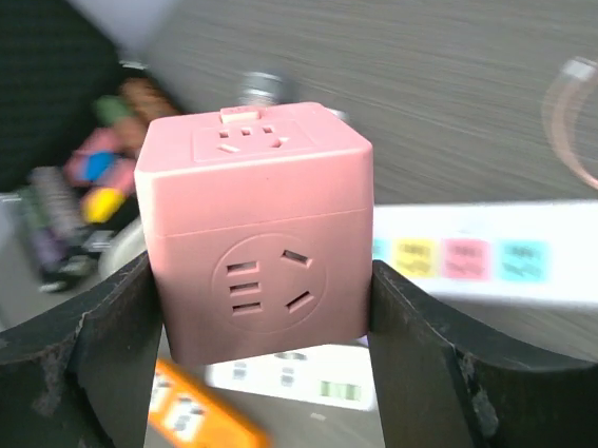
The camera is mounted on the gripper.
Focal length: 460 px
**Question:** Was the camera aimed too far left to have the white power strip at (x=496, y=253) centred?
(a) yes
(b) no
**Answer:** a

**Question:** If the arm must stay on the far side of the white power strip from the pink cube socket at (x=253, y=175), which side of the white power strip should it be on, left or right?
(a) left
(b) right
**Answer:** b

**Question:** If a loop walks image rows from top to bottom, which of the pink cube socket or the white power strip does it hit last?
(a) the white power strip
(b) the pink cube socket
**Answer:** a

